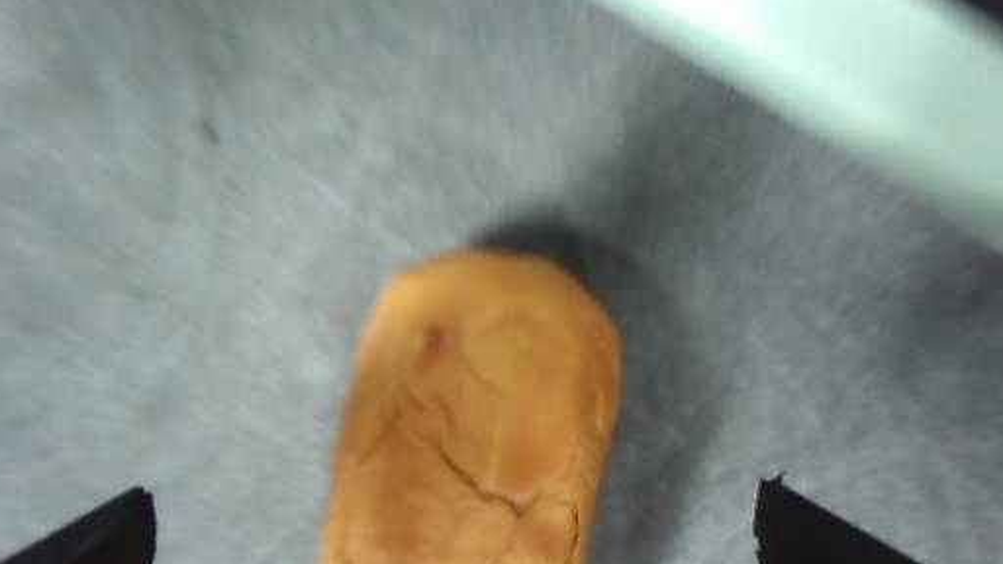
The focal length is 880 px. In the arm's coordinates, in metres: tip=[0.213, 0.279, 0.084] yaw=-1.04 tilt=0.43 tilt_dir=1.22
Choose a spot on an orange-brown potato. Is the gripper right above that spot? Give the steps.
Orange-brown potato: at (480, 412)
Going straight down, the gripper lands at: (483, 492)
Gap right in the image ≈ -0.001 m
Gap up in the image ≈ 0.012 m
Image right, in the arm's axes = (cos(yaw), sin(yaw)) = (cos(-1.04), sin(-1.04)) = (0.506, -0.862)
Image up, in the arm's axes = (-sin(yaw), cos(yaw)) = (0.862, 0.506)
Move = gap right · image right + gap up · image up = -0.001 · (0.506, -0.862) + 0.012 · (0.862, 0.506) = (0.010, 0.007) m
New position = tip + move = (0.213, 0.279) + (0.010, 0.007) = (0.223, 0.286) m
Distance to move = √(0.010² + 0.007²) = 0.012 m
Lined up (within 0.02 m)? 0.012 < 0.02, so yes
